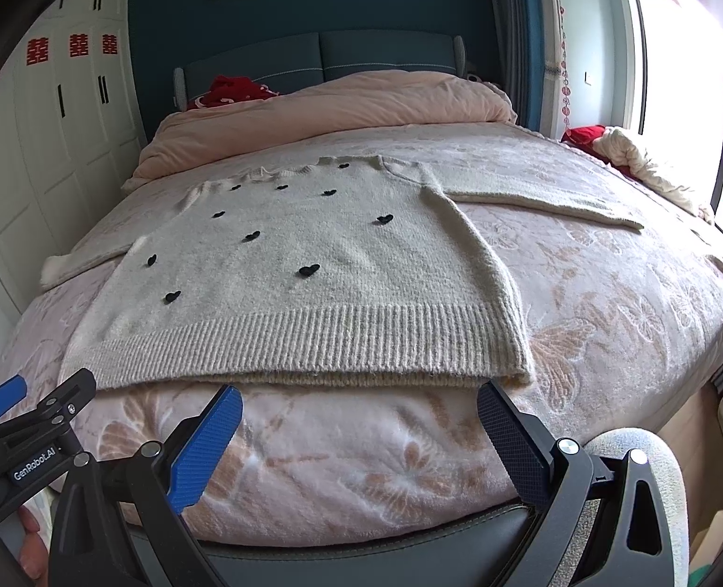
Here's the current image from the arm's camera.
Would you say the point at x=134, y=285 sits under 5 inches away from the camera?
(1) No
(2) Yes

1

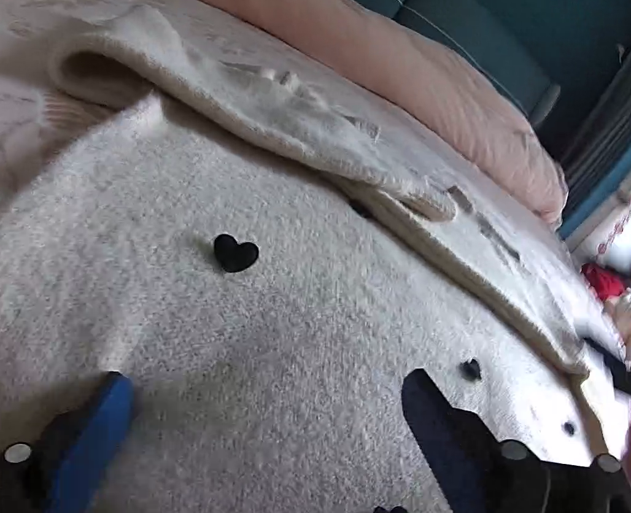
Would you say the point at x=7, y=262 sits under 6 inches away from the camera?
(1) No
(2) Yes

2

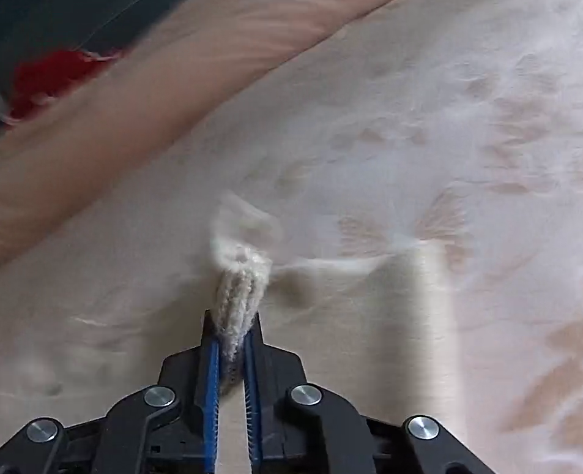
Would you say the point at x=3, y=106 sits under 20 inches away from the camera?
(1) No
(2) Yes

1

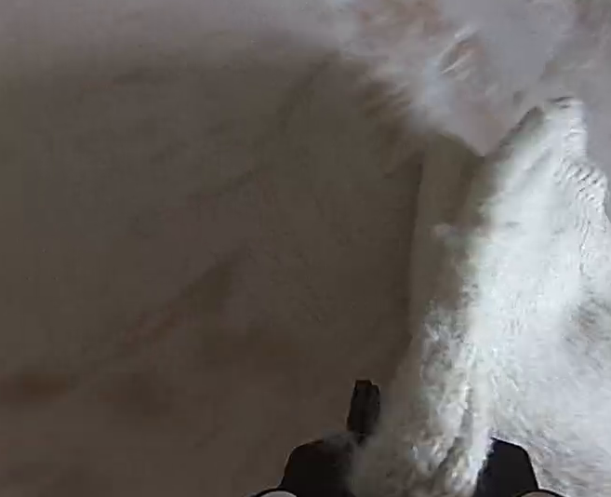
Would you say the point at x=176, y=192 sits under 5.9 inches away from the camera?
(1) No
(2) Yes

1

